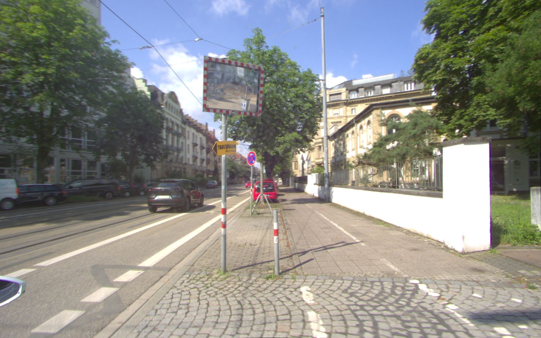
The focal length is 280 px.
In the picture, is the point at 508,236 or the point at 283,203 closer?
the point at 508,236

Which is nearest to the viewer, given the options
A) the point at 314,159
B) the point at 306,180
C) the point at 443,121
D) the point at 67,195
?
the point at 443,121

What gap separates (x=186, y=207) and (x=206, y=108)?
970cm

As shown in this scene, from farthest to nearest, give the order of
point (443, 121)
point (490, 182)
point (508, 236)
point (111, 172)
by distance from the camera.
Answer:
point (111, 172) → point (443, 121) → point (508, 236) → point (490, 182)

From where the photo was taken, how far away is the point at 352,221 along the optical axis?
8.54m

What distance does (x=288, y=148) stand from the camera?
26107 millimetres

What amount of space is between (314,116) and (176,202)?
19.1 metres

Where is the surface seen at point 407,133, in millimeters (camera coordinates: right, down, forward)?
(9123, -2579, 18462)

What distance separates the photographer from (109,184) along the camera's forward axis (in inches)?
982

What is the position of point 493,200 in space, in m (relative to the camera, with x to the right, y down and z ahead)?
(3.72, 0.43, 4.62)

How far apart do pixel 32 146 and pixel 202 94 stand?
27675 millimetres

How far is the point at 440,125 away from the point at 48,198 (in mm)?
25450

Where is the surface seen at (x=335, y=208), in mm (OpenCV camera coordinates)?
(2960, 1509, 12695)

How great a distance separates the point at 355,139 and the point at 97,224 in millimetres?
28192

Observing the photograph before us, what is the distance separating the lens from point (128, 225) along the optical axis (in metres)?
8.67

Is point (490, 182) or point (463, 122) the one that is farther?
point (463, 122)

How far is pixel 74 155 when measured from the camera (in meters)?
33.3

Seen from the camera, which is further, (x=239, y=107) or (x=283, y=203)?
(x=283, y=203)

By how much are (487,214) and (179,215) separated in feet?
32.0

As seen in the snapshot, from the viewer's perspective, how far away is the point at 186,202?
506 inches

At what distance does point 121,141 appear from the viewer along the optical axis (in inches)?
1178

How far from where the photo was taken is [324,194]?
1832 cm

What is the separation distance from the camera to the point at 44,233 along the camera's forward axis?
7298mm
